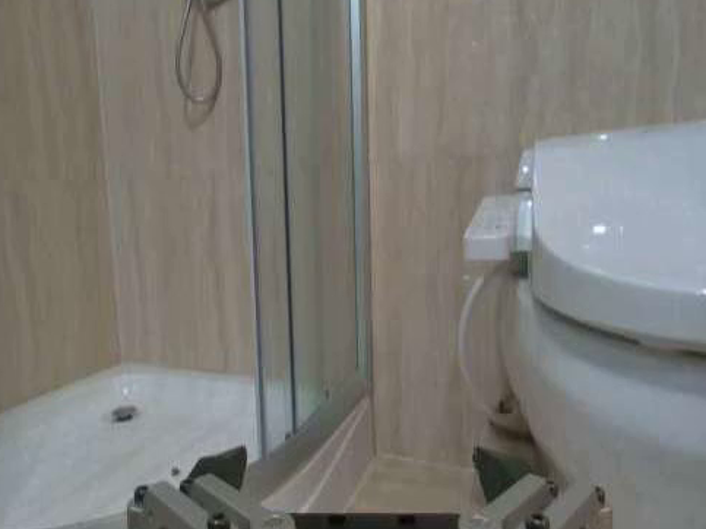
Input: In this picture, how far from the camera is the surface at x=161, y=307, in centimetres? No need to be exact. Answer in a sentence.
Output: From where the picture was taken, the surface at x=161, y=307 is about 143 centimetres away.
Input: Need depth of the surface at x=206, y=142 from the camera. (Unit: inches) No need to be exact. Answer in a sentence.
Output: From where the picture was taken, the surface at x=206, y=142 is about 53 inches away.
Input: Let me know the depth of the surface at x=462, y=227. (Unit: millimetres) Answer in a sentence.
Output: In camera coordinates, the surface at x=462, y=227 has a depth of 1138 millimetres.
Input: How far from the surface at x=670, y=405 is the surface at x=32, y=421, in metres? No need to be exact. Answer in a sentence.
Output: Measured in 3D, the distance from the surface at x=32, y=421 to the surface at x=670, y=405 is 1.37 metres.
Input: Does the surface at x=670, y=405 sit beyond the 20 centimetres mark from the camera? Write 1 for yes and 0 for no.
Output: 1
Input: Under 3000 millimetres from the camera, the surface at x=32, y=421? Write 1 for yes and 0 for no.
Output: 1
